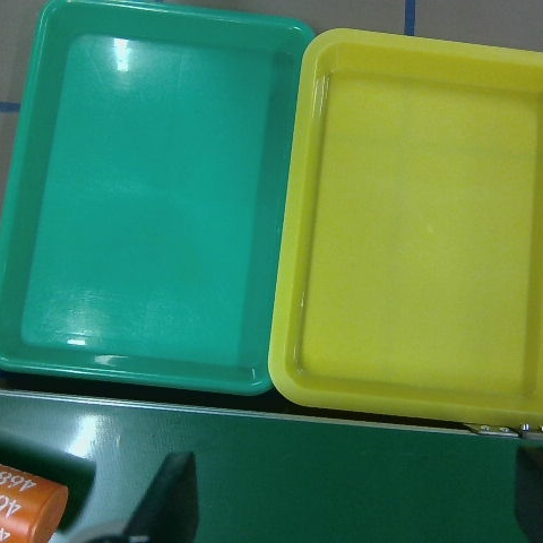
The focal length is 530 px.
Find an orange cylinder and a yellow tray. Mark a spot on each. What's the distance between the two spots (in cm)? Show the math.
Orange cylinder: at (0, 503), depth ≈ 35.3 cm
Yellow tray: at (430, 289), depth ≈ 47.0 cm
Gap in the image plane ≈ 34.6 cm
Depth gap = 47.0 - 35.3 = 11.7 cm
Distance = √(gap in the image plane² + depth gap²) = √(34.6² + 11.7²) = 36.5 cm
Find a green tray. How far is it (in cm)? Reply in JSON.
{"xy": [134, 274], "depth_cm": 46.4}
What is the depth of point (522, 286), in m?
0.47
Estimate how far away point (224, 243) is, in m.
0.47
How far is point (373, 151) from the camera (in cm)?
48.3
